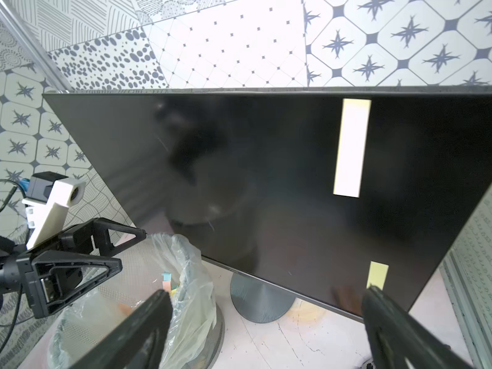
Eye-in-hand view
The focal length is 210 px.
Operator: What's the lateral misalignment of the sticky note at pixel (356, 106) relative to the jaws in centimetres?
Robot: From here, 7.1 centimeters to the right.
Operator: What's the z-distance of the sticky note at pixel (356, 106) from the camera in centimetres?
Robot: That's 16.4 centimeters.
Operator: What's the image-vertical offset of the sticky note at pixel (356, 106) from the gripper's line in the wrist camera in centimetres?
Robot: Around 6.3 centimeters up, I think.
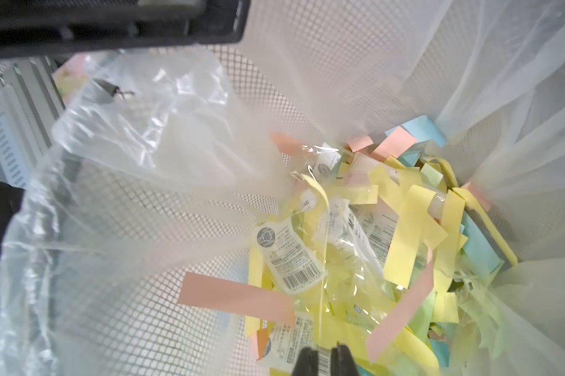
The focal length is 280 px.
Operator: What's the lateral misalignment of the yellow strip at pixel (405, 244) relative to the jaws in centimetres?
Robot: From here, 6.0 centimeters to the right.
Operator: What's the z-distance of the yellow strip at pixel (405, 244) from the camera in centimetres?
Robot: That's 20.7 centimeters.
